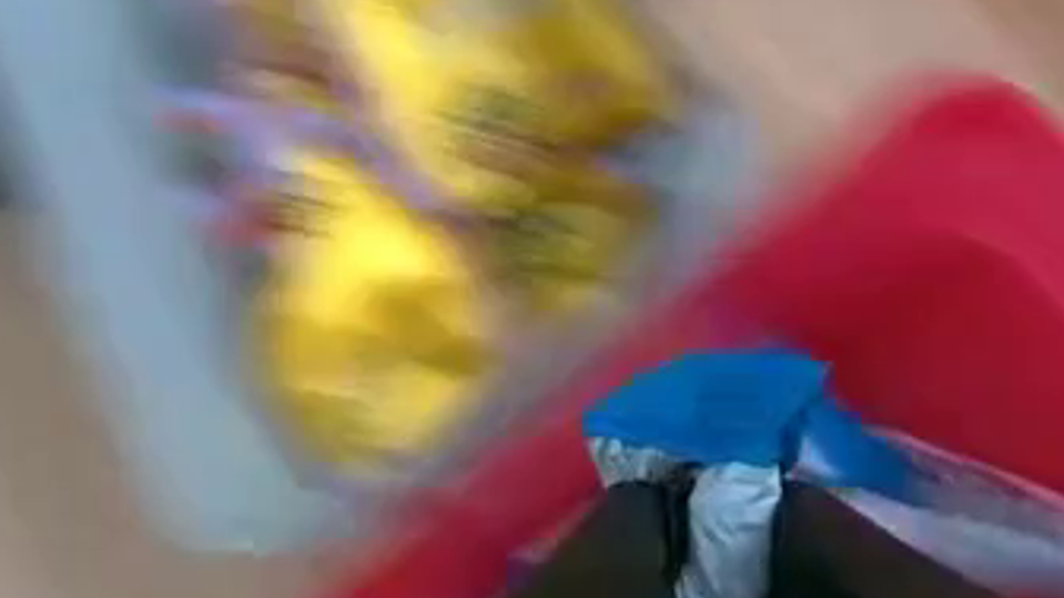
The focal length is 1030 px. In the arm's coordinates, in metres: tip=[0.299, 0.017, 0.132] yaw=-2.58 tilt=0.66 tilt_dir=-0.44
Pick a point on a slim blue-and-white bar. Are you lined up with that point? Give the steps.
Slim blue-and-white bar: pixel (710, 567)
Spot straight below the gripper: (727, 521)
Gap right in the image ≈ 0.002 m
Gap up in the image ≈ -0.005 m
Image right, in the arm's axes = (cos(yaw), sin(yaw)) = (cos(-2.58), sin(-2.58)) = (-0.846, -0.533)
Image up, in the arm's axes = (-sin(yaw), cos(yaw)) = (0.533, -0.846)
Move = gap right * image right + gap up * image up = 0.002 * (-0.846, -0.533) + (-0.005) * (0.533, -0.846) = (-0.004, 0.003) m
Goal = tip + move = (0.299, 0.017) + (-0.004, 0.003) = (0.295, 0.020) m
Distance to move = sqrt((-0.004)^2 + 0.003^2) = 0.005 m
Lined up (within 0.02 m)? 0.005 < 0.02, so yes
